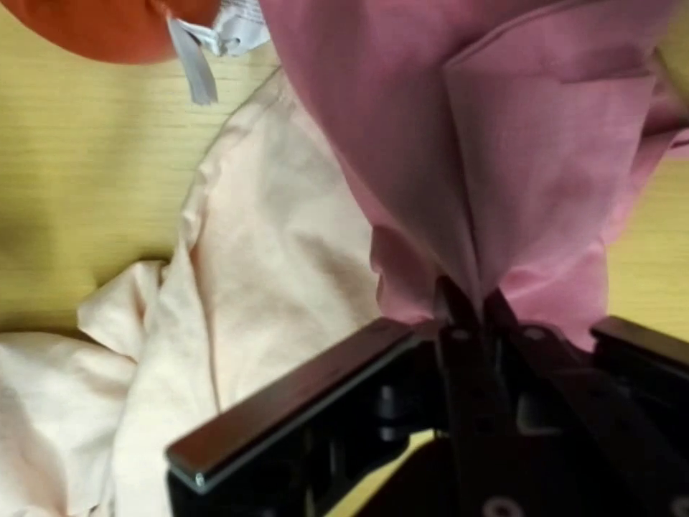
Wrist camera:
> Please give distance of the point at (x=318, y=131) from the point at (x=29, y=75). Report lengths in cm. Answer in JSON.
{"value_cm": 12.7}
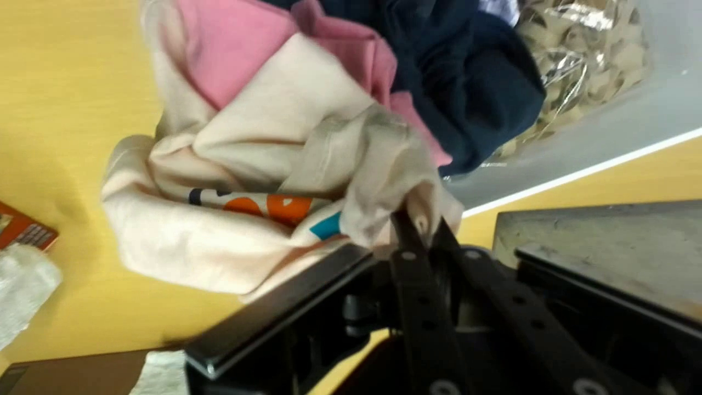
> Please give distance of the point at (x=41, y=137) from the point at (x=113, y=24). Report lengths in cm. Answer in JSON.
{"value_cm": 19.0}
